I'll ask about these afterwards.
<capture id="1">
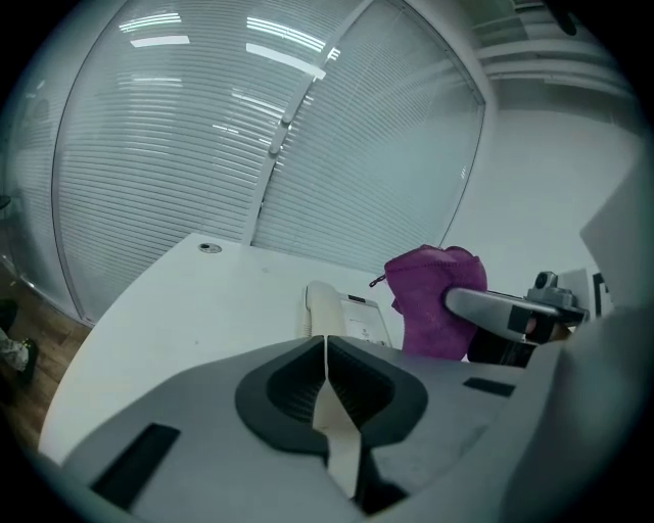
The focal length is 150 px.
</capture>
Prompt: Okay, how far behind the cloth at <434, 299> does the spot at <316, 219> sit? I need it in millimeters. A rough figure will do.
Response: 464

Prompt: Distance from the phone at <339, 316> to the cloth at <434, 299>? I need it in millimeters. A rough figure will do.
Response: 126

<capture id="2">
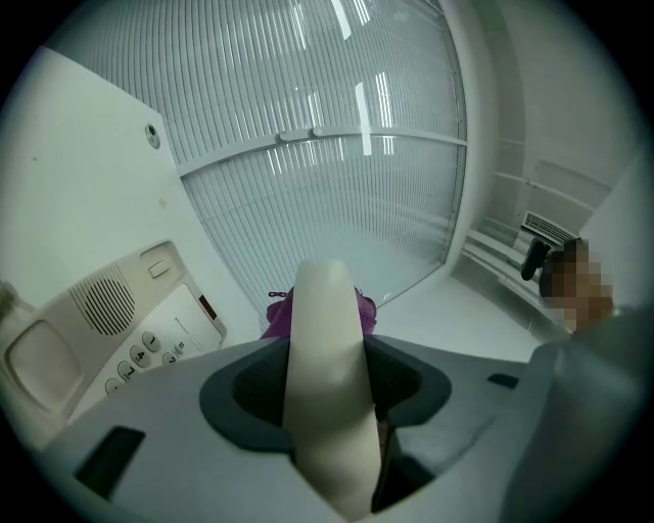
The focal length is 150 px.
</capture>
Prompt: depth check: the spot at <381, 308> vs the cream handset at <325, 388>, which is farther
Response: spot at <381, 308>

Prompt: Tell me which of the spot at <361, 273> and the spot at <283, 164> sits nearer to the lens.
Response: spot at <283, 164>

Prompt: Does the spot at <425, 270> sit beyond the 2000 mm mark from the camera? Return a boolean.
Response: False

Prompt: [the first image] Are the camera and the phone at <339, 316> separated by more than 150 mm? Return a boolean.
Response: True

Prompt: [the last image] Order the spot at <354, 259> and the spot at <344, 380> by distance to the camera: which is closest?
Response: spot at <344, 380>

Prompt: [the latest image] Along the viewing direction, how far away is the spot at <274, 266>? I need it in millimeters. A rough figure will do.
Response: 613

